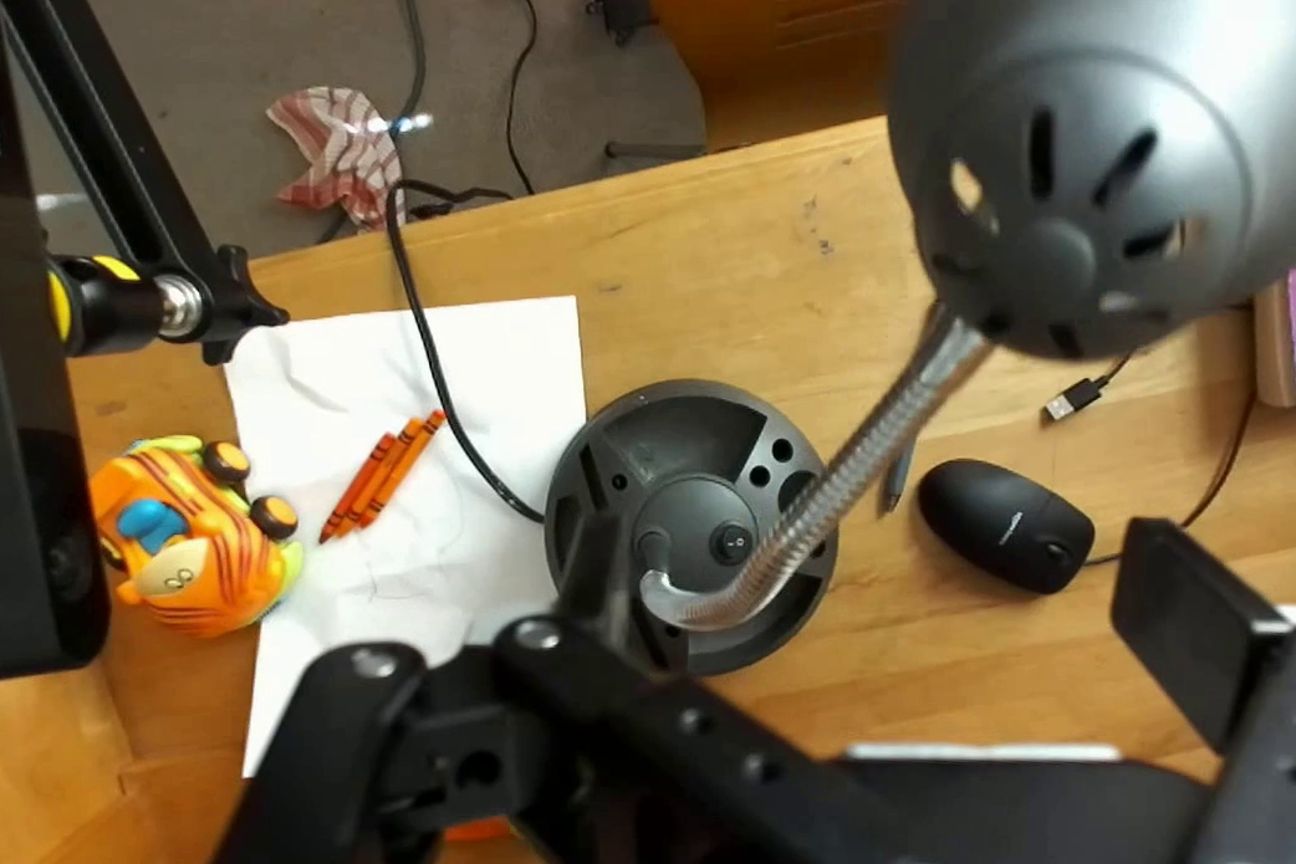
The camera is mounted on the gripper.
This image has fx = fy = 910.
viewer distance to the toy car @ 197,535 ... 20 inches
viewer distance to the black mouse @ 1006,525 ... 21 inches
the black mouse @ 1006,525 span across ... 2 inches
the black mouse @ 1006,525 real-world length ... 4 inches
